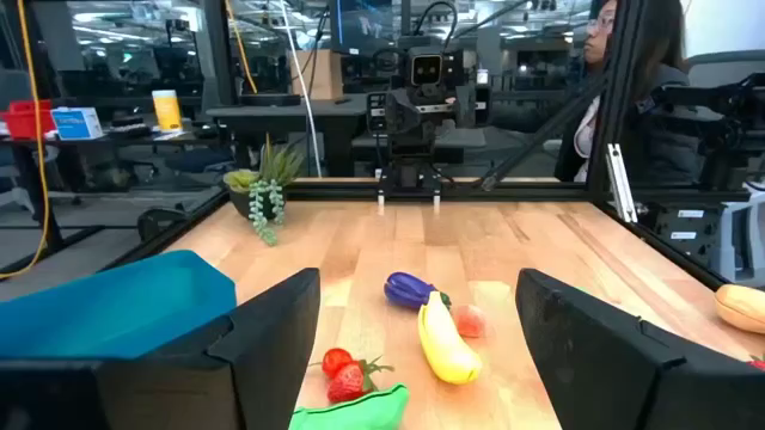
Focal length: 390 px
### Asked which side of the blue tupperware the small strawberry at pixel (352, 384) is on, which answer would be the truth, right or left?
right

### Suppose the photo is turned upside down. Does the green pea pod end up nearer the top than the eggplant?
yes

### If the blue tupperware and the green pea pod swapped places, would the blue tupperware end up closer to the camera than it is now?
yes

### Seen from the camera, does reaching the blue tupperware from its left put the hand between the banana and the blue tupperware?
no

